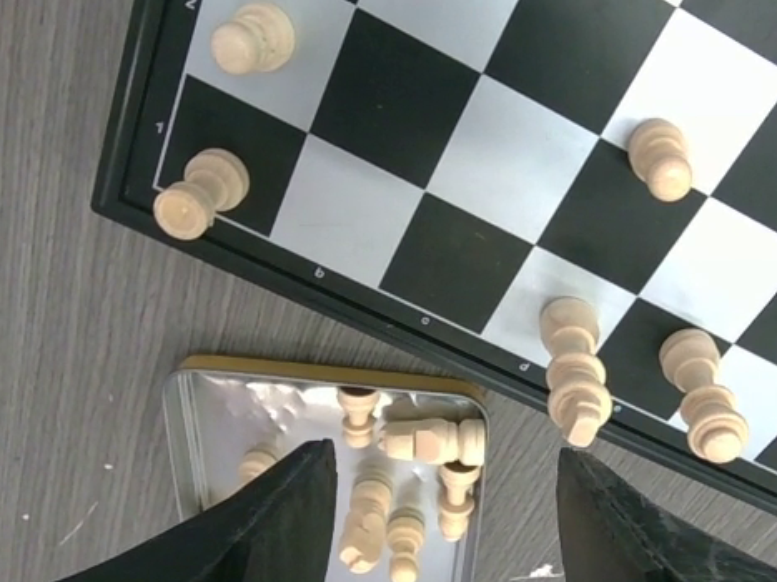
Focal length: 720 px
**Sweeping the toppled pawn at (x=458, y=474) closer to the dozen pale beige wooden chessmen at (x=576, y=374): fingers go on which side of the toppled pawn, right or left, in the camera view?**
left

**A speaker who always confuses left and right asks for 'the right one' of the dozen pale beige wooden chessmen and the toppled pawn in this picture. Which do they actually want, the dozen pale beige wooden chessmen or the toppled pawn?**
the toppled pawn

